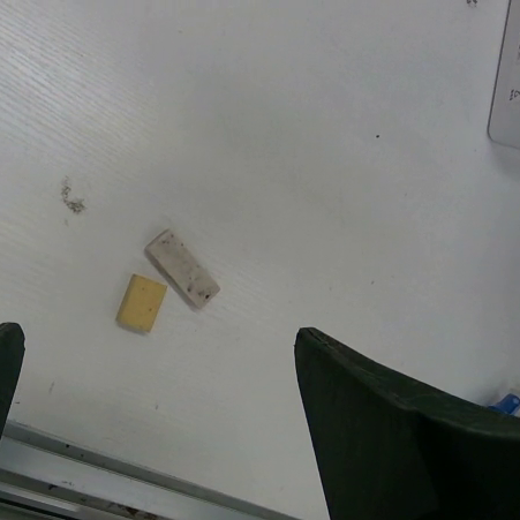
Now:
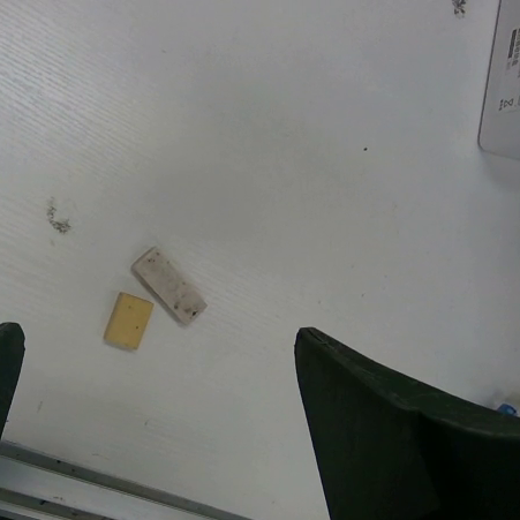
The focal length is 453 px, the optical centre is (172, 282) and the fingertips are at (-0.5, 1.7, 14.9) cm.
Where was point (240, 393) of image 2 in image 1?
[250, 379]
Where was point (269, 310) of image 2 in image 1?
[280, 296]
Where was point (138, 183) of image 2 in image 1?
[153, 165]
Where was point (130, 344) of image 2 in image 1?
[144, 326]
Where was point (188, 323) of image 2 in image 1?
[201, 306]
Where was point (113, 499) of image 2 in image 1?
[121, 484]
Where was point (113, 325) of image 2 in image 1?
[126, 307]
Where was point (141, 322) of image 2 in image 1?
[154, 305]
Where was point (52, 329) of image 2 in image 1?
[65, 310]
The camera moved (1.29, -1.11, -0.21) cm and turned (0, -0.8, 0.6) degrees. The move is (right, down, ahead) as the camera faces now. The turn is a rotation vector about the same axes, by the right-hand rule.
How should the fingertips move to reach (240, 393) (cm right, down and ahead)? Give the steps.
In image 1: (250, 379)
Lens distortion: small
With the camera's turn undone = (250, 379) rotated by (0, 0.8, -0.6) degrees = (258, 378)
Parallax in x = 258 - 240 = 18 px
Pixels from centre = 258 - 172 = 86 px
Depth = (focal length * move right - pixels from centre * move ahead) / parallax = (453 * 1.29 - 86 * (-0.21)) / 18 = (584.37 - (-18.06)) / 18 = 602.43 / 18 = 33.5 cm
Right of the camera = (x - centre x) * depth / focal length = (240 - 172) * 33.5 / 453 = 5.0 cm
Down from the camera = (y - centre y) * depth / focal length = (393 - 282) * 33.5 / 453 = 8.2 cm
Offset = (right, down, depth) - fingertips = (5.0, 8.2, 33.5) - (-0.5, 1.7, 14.9) = (5.5, 6.5, 18.6) cm
Is that point where the fingertips would close? no
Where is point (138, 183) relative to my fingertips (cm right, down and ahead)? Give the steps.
In image 1: (153, 165)
Lens distortion: small
With the camera's turn undone = (153, 165) rotated by (0, 0.8, -0.6) degrees = (158, 165)
Parallax in x = 158 - 138 = 20 px
Pixels from centre = 158 - 172 = -14 px
Depth = (focal length * move right - pixels from centre * move ahead) / parallax = (453 * 1.29 - (-14) * (-0.21)) / 20 = (584.37 - 2.94) / 20 = 581.43 / 20 = 29.1 cm
Right of the camera = (x - centre x) * depth / focal length = (138 - 172) * 29.1 / 453 = -2.2 cm
Down from the camera = (y - centre y) * depth / focal length = (183 - 282) * 29.1 / 453 = -6.4 cm
Offset = (right, down, depth) - fingertips = (-2.2, -6.4, 29.1) - (-0.5, 1.7, 14.9) = (-1.7, -8.1, 14.2) cm
Is that point where the fingertips would close? no
